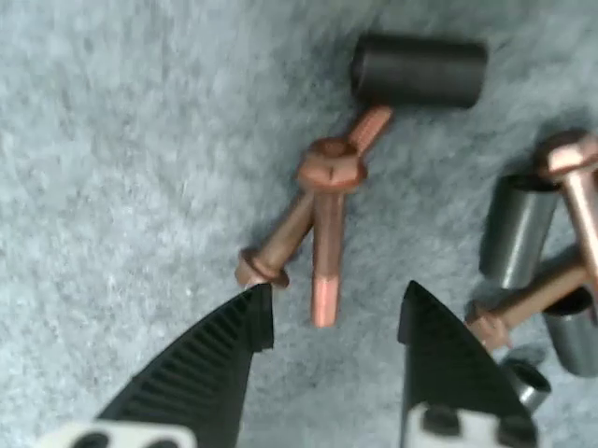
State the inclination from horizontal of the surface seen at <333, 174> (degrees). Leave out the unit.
8
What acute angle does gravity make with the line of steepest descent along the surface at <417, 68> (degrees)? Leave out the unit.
84
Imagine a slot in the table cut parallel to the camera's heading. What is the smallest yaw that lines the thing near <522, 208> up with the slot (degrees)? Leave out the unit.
5
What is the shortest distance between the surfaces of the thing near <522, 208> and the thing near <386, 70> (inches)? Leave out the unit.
1.2
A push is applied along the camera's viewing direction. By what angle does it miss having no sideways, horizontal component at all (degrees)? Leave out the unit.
25
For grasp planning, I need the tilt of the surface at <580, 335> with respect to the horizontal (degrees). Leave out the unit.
8
